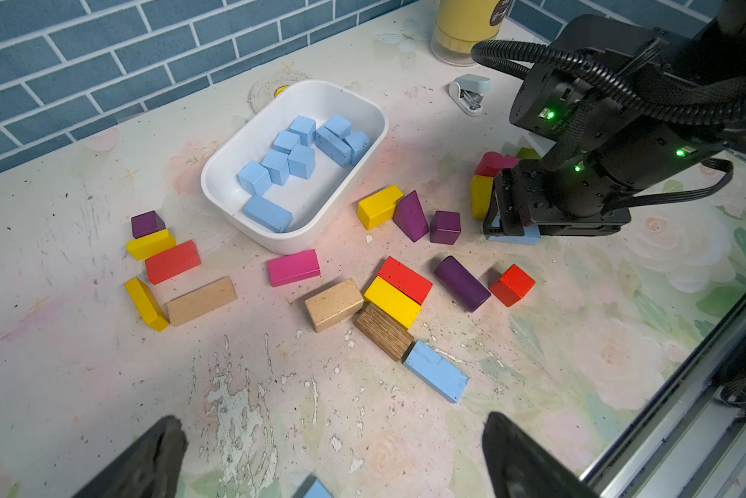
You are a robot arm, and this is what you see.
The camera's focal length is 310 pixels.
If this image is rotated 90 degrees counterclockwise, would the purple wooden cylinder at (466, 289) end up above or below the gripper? above
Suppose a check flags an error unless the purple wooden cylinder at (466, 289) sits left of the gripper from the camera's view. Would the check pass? no
